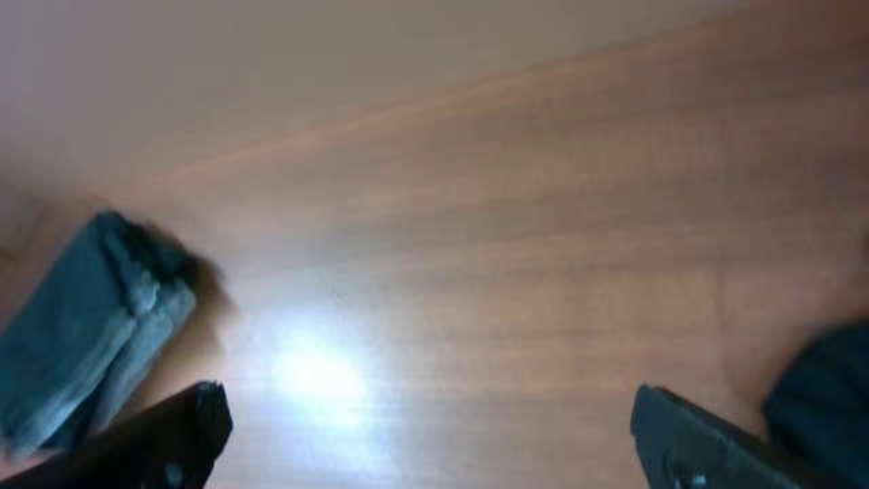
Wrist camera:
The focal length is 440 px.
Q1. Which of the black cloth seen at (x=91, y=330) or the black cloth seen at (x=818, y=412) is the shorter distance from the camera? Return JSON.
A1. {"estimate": "black cloth seen at (x=818, y=412)"}

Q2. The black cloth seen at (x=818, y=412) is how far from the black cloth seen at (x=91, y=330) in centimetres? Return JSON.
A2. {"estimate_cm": 68.7}

